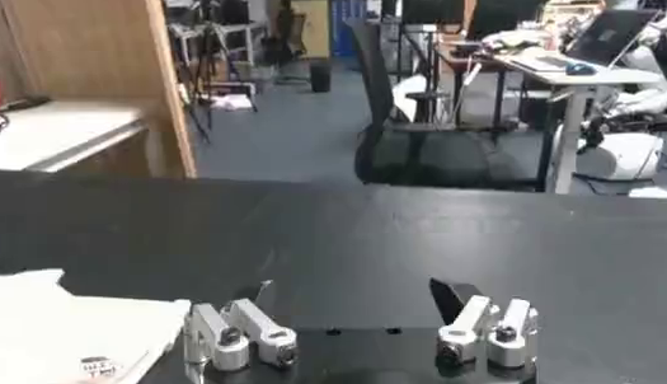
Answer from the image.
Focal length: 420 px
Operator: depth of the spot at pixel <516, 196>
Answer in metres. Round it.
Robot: Maybe 0.59 metres.
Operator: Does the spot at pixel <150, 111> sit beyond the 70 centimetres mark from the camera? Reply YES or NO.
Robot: YES
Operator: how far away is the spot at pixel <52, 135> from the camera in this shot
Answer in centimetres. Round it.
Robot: Roughly 101 centimetres.
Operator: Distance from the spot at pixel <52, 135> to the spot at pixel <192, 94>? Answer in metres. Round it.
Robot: approx 3.68 metres
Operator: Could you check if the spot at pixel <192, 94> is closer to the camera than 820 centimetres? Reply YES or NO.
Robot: YES
